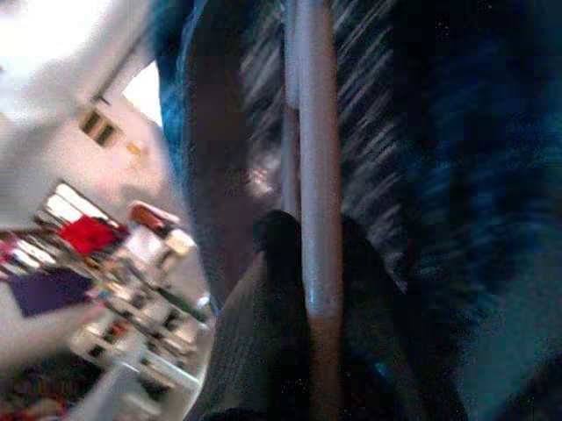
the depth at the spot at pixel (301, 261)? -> The depth is 7 cm.
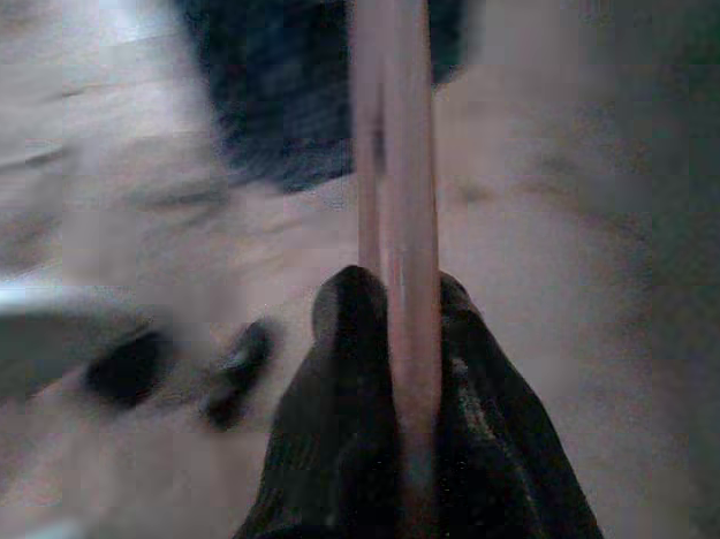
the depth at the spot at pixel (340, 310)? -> The depth is 7 cm.
